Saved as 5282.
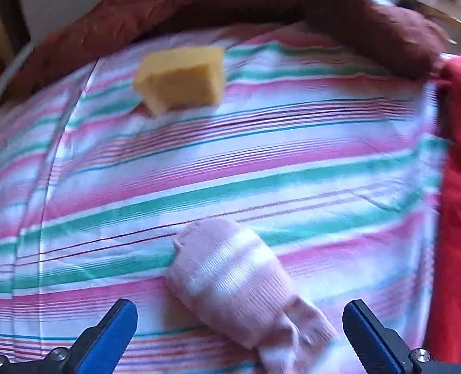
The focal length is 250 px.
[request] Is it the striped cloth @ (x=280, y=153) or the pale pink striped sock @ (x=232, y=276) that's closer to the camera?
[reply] pale pink striped sock
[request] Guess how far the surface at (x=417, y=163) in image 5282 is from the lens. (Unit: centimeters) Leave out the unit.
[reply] 17.6
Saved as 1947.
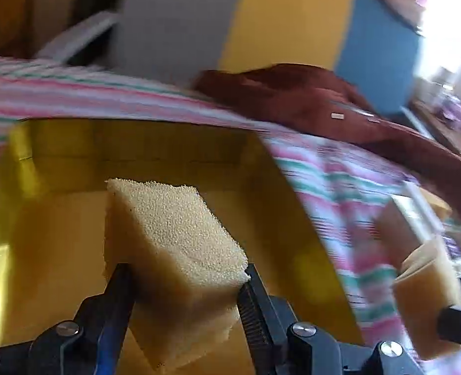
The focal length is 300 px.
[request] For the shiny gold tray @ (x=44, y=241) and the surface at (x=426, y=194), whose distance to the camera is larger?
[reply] surface at (x=426, y=194)
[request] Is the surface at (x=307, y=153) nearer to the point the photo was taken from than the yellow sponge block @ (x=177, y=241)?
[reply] no
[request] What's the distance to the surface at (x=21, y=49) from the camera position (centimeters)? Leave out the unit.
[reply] 97.6
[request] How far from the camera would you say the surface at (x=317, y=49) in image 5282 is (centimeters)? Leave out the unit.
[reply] 27.3
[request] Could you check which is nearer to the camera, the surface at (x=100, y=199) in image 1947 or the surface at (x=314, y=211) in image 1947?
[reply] surface at (x=100, y=199) in image 1947
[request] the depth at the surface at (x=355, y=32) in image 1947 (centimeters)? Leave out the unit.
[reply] 90.1
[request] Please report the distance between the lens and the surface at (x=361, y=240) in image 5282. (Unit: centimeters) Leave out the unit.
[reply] 15.8
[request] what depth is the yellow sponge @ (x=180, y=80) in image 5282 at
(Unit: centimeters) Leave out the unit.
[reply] 20.0
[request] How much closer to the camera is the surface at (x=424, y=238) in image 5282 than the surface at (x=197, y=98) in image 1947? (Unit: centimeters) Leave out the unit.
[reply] 33.1
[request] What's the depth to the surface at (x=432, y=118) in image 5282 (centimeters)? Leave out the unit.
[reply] 19.2
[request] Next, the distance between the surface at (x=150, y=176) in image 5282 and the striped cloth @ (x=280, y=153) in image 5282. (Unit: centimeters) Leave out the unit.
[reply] 10.8
